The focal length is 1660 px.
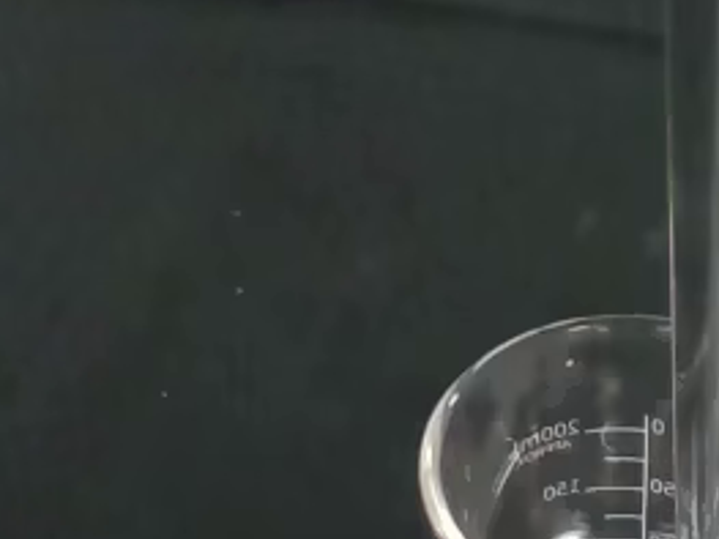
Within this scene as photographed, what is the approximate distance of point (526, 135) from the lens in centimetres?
49.2

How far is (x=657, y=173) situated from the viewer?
0.475 metres

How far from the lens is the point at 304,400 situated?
1.384 ft

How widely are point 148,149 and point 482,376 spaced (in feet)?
0.771

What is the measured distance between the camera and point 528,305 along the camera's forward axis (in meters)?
0.440

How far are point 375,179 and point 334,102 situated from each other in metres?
0.040

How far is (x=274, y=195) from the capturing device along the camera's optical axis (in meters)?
0.482

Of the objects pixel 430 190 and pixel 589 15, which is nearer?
pixel 430 190

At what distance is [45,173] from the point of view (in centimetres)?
49.8

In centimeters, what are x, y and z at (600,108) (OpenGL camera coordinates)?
(7.2, 4.9, -49.9)

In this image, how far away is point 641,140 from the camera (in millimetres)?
486

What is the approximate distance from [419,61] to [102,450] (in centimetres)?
17.5

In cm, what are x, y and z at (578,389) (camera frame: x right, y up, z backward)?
(4.0, -2.2, -30.4)

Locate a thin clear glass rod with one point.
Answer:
(695,127)

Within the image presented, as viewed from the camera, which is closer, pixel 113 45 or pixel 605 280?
pixel 605 280

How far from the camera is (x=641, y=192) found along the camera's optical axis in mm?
470

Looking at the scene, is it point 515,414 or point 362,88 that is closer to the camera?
point 515,414
